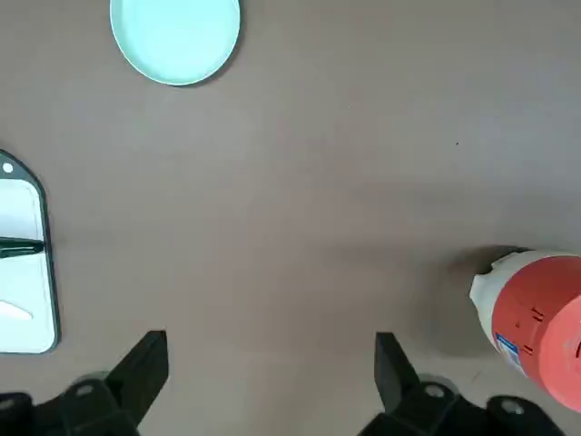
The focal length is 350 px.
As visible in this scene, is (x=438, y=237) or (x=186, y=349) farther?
(x=186, y=349)

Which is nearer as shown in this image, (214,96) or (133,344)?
(214,96)

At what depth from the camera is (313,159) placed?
54.1cm

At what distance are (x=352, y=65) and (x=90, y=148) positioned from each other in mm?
422

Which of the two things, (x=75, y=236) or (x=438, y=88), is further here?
(x=75, y=236)

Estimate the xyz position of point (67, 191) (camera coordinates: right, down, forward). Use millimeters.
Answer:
(-361, -51, 563)

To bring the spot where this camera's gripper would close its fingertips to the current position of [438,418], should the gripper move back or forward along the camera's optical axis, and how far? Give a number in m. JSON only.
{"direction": "back", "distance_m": 0.072}

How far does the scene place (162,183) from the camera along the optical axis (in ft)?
1.822

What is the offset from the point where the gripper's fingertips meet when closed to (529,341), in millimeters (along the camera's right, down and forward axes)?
(291, 90, 259)

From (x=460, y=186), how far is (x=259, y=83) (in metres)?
0.345

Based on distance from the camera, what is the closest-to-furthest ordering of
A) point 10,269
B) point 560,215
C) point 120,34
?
point 120,34 → point 560,215 → point 10,269

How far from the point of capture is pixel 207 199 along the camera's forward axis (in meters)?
0.558

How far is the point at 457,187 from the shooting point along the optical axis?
543 millimetres

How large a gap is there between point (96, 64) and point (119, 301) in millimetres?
377

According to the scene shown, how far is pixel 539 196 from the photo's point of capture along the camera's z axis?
541 millimetres

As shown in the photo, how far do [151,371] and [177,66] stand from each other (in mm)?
498

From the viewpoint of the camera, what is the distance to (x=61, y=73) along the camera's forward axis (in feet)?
1.733

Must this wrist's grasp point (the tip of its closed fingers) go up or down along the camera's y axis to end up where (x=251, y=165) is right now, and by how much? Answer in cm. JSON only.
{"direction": "up", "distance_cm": 13.9}

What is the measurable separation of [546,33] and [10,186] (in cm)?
84.1

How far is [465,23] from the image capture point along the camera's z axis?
49.8 cm

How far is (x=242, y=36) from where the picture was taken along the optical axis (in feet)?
1.676

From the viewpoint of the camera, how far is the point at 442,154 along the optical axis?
534 millimetres

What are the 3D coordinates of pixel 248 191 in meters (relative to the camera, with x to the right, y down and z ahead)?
(-0.069, -0.050, 0.553)

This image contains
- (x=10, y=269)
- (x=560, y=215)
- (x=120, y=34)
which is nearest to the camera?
(x=120, y=34)

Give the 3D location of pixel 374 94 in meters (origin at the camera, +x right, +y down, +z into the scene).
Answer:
(0.122, -0.191, 0.520)

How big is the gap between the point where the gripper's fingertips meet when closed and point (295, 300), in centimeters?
43.7

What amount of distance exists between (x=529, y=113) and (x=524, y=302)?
0.922 ft
